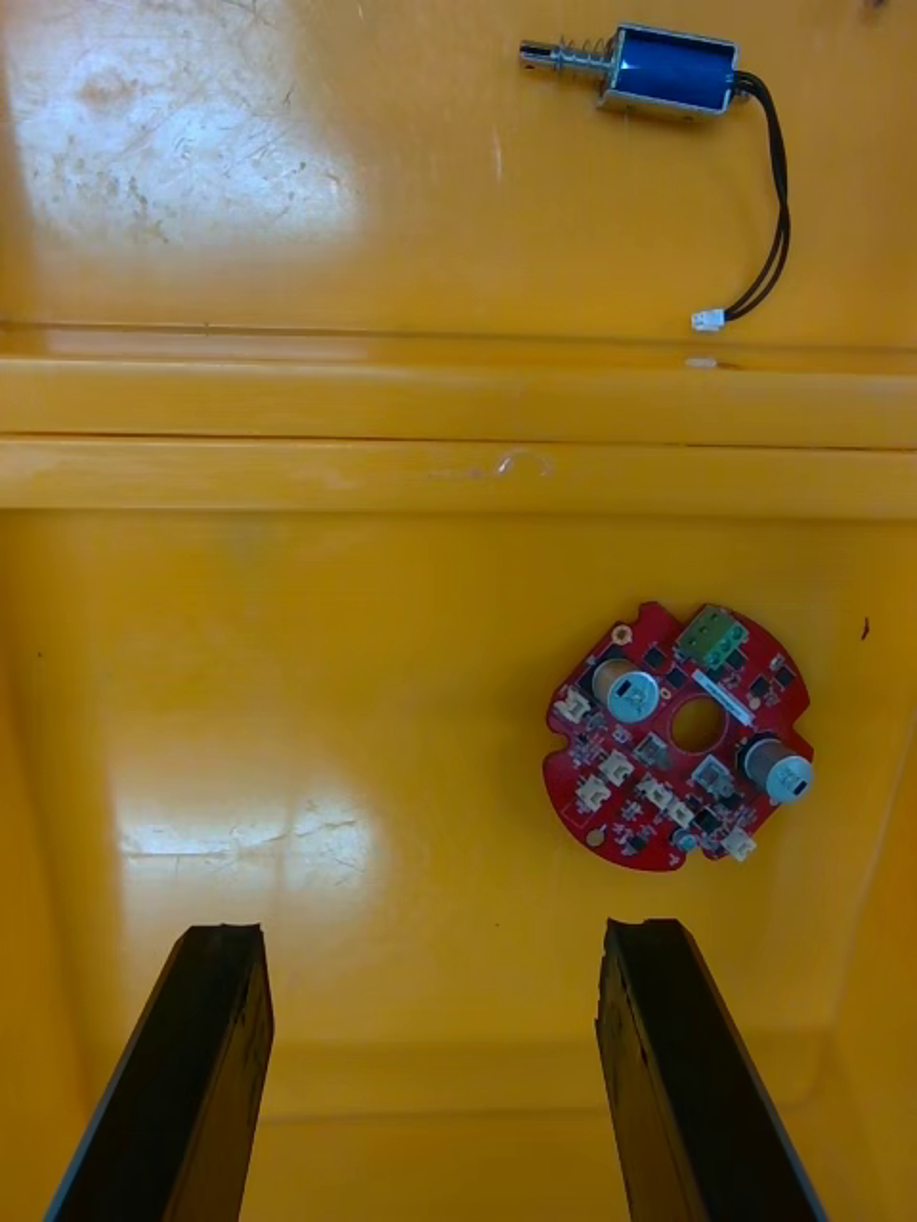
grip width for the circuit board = 90 mm
